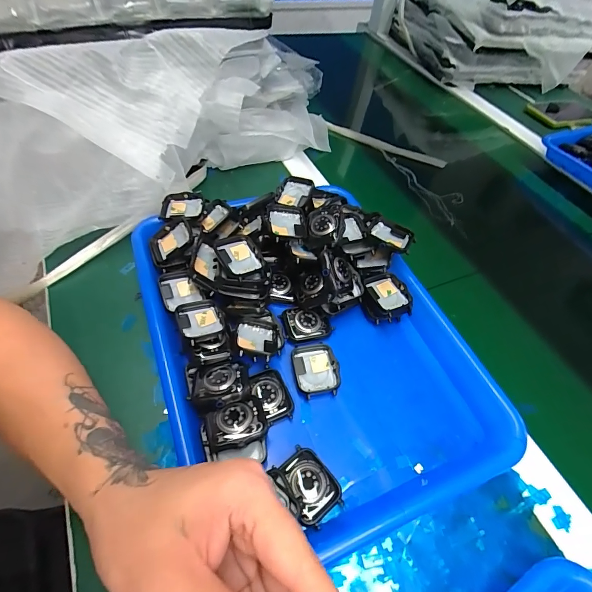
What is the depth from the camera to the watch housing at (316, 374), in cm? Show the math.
Edges: (308, 345), (308, 398)
Physical size parallel to the image plane ≈ 4.6 cm
Apparent size = 398 - 345 = 53 px
Focal length ≈ 350 px
Depth = focal length · physical size / apparent size = 350 · 4.6 / 53 = 30.4 cm
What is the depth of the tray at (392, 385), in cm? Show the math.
Edges: (169, 419), (523, 422)
Physical size parallel to the image plane ≈ 31.6 cm
Apparent size = √((523 - 169)² + (422 - 419)²) = 354 px
Depth = focal length · physical size / apparent size = 350 · 31.6 / 354 = 31.2 cm
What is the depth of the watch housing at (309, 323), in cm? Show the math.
Edges: (283, 325), (330, 325)
Physical size parallel to the image plane ≈ 4.4 cm
Apparent size = 330 - 283 = 47 px
Depth = focal length · physical size / apparent size = 350 · 4.4 / 47 = 32.8 cm
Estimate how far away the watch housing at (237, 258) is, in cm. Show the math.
Edges: (232, 236), (247, 275)
Physical size parallel to the image plane ≈ 3.8 cm
Apparent size = √((247 - 232)² + (275 - 236)²) = 42 px
Depth = focal length · physical size / apparent size = 350 · 3.8 / 42 = 31.7 cm
